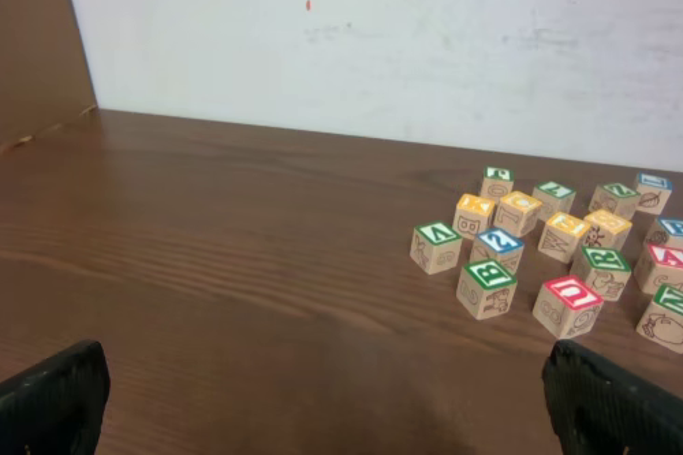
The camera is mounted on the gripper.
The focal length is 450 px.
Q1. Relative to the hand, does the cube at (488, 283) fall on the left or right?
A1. right

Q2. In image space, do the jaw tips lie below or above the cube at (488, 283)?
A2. below

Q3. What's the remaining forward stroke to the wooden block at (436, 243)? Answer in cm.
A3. 24.0 cm

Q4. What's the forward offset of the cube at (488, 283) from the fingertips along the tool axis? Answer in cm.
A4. 19.3 cm

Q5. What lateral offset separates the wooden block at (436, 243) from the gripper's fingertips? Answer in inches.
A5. right 3.6 in

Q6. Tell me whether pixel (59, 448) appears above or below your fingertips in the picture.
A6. below

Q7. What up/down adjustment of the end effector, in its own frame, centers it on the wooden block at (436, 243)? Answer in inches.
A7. down 4.4 in

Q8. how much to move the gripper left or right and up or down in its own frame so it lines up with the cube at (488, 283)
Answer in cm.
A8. right 11.9 cm and down 11.6 cm

